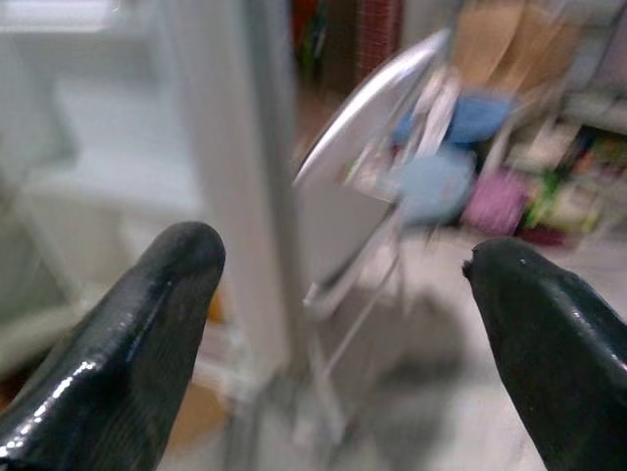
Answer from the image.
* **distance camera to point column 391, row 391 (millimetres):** 937
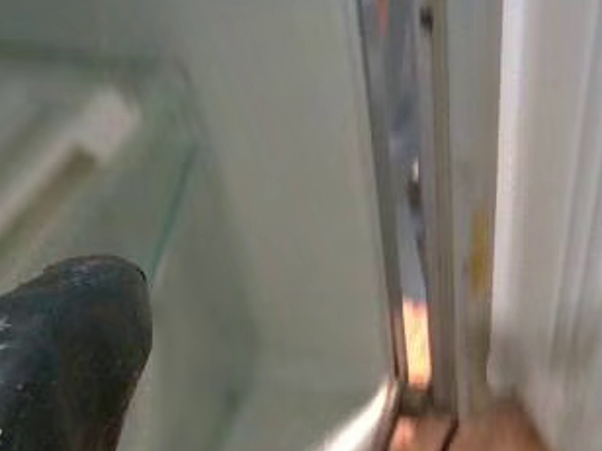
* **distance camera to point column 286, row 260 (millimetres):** 412
